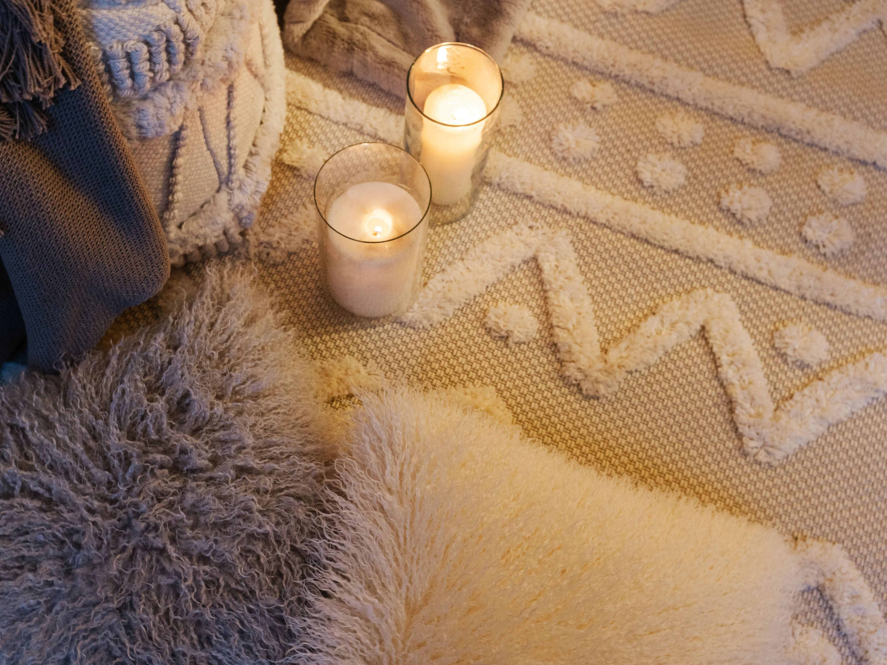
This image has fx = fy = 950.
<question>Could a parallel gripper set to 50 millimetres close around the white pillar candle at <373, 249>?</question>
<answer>no</answer>
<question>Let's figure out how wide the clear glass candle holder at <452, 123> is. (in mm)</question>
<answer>82 millimetres</answer>
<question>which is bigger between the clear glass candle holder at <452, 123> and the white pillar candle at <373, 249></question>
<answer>the clear glass candle holder</answer>
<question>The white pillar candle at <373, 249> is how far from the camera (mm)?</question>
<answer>818 millimetres</answer>
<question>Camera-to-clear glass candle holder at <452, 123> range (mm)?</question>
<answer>893 millimetres</answer>
